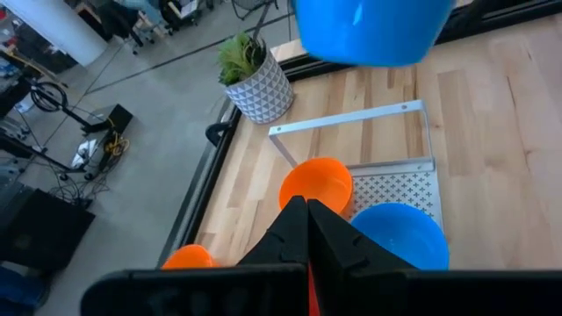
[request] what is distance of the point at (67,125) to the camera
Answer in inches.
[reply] about 145.4 inches
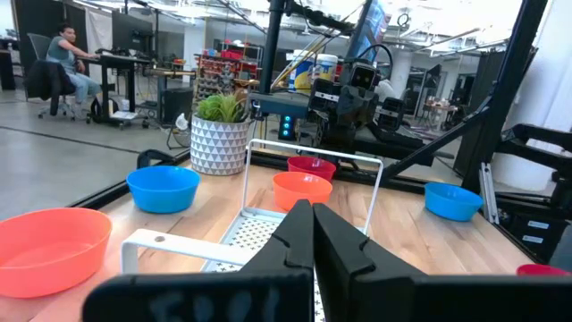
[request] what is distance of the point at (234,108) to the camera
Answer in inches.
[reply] about 26.0 inches
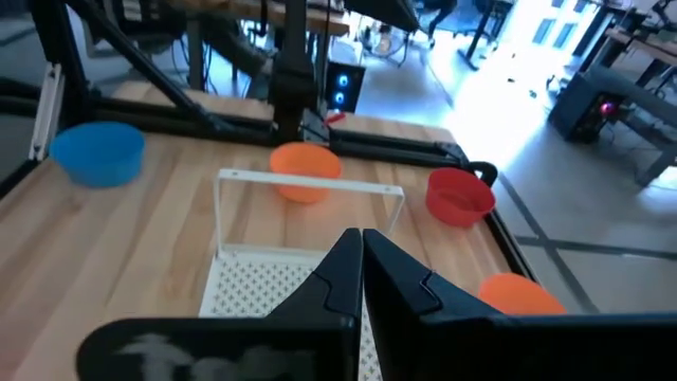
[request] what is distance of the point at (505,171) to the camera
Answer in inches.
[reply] about 99.3 inches
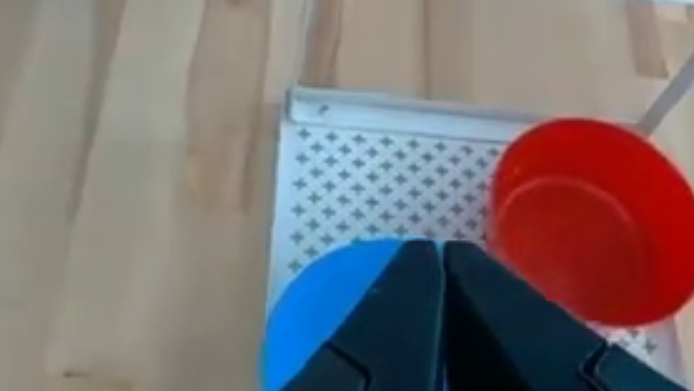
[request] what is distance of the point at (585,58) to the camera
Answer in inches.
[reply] about 20.7 inches
